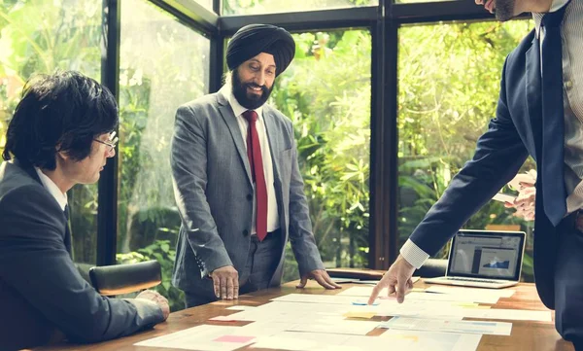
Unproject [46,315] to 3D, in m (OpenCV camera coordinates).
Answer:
(-0.56, 0.32, 1.74)

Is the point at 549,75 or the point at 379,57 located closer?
the point at 549,75

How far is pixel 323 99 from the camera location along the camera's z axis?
5457 millimetres

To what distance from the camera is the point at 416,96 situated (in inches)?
208

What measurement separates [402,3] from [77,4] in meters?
2.27

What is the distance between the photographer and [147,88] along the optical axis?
4.70m

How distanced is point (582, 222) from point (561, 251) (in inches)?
3.6

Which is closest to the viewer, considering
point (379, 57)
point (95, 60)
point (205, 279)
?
point (205, 279)

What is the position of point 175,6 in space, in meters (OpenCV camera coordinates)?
(-0.76, -1.11, 4.95)

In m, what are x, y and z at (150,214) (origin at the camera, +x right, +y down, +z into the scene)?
(-0.89, 0.25, 4.78)

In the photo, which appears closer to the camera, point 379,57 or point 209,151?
point 209,151

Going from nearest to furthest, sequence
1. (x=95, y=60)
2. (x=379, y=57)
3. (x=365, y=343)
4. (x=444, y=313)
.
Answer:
1. (x=365, y=343)
2. (x=444, y=313)
3. (x=95, y=60)
4. (x=379, y=57)

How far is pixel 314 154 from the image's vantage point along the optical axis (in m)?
5.46

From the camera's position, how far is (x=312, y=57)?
5.49m

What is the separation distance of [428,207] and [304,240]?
6.83 feet

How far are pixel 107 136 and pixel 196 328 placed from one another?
0.60 meters

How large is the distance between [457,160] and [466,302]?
2796mm

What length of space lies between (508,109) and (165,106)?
10.5ft

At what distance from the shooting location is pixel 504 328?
1.93 m

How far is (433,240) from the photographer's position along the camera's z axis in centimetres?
219

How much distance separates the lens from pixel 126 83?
4.45 meters

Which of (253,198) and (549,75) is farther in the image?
(253,198)

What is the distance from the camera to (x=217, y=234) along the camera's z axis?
2963 millimetres
